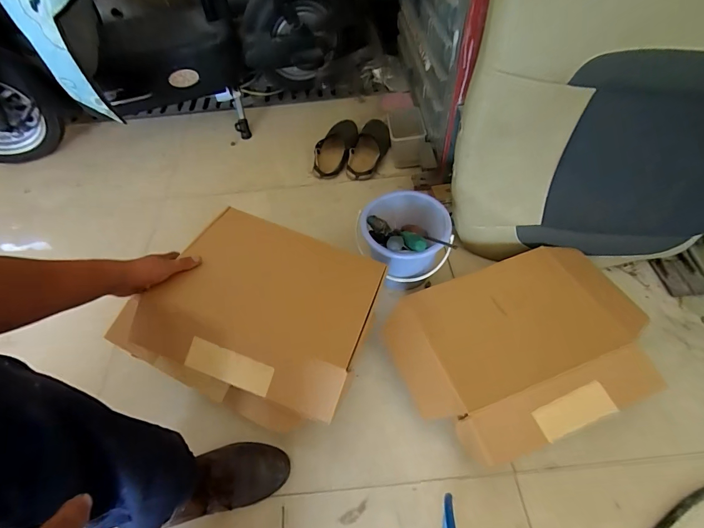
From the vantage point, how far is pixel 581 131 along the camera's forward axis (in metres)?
0.660

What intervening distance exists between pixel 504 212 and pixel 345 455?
61.8cm

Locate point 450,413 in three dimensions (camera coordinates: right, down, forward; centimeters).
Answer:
(17.0, 26.0, 62.4)

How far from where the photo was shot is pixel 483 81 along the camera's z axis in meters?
0.640

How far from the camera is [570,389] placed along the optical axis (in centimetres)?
61.9

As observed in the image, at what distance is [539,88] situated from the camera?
2.017 feet

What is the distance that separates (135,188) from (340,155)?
0.670m

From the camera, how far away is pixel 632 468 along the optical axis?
63.4 centimetres

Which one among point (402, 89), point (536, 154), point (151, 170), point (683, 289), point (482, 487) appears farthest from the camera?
point (402, 89)

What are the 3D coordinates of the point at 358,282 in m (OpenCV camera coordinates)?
(0.012, 0.036, 0.693)

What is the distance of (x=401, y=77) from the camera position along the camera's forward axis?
1.481m

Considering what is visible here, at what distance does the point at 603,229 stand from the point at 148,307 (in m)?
0.910

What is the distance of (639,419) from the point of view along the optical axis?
26.65 inches

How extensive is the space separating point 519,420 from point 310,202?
765mm

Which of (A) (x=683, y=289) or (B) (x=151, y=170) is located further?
(B) (x=151, y=170)

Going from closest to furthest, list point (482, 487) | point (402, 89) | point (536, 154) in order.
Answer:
1. point (482, 487)
2. point (536, 154)
3. point (402, 89)

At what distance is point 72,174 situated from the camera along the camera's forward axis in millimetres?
1220

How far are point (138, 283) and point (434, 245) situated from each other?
533 millimetres

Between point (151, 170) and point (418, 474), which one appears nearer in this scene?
point (418, 474)

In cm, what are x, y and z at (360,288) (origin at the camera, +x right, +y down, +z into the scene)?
(1.5, 4.7, 68.8)

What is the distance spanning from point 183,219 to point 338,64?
2.656 ft

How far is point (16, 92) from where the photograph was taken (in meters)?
1.129

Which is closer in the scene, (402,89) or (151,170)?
(151,170)
